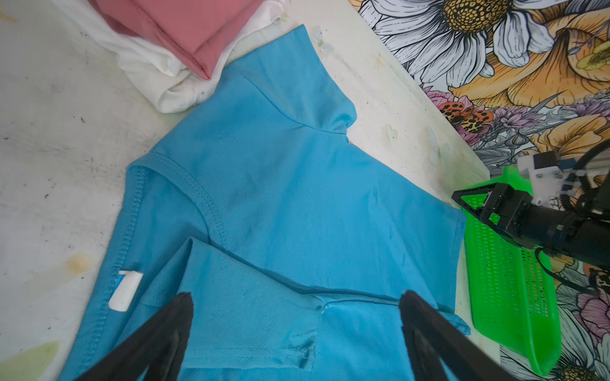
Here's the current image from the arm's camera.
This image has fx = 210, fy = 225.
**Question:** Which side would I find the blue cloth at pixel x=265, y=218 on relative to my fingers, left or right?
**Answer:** left

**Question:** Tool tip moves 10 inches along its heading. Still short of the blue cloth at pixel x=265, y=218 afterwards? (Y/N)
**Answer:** N

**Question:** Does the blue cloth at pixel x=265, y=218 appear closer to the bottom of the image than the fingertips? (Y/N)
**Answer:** N

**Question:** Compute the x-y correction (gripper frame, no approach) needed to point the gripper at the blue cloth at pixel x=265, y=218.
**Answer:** left: 1.4 inches and down: 1.8 inches

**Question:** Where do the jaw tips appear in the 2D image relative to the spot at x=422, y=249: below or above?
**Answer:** below

